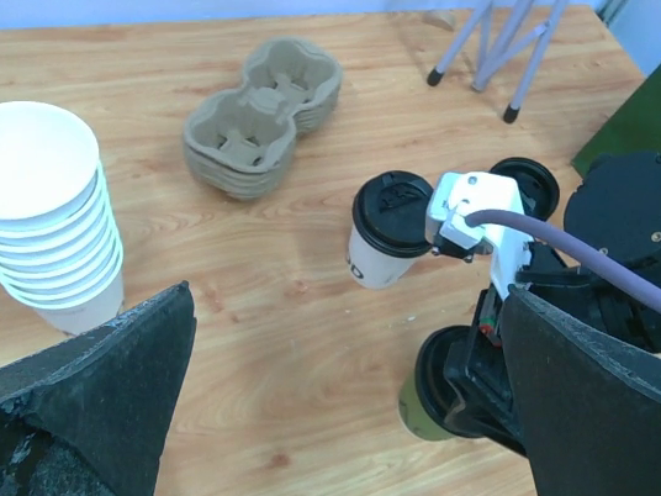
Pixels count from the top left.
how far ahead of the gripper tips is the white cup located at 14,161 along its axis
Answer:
Approximately 153 millimeters.
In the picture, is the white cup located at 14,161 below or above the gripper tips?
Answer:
Above.
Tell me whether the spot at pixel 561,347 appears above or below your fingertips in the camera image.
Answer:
Below.
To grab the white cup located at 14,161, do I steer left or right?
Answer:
Left.
